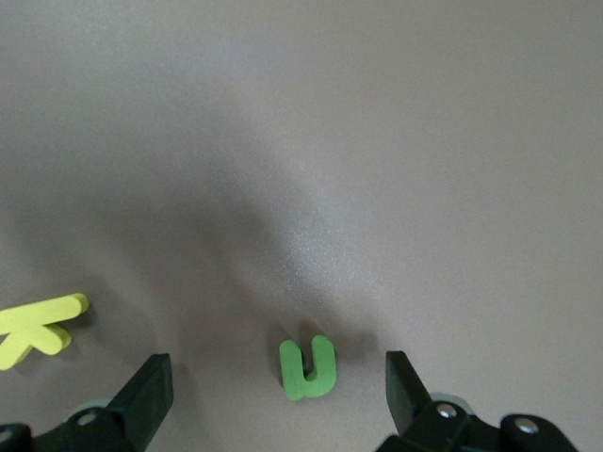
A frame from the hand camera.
What's the depth to the green U-shaped letter at (309, 387)?

0.154m.

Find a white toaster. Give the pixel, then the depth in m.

This image doesn't seem to have a white toaster in it.

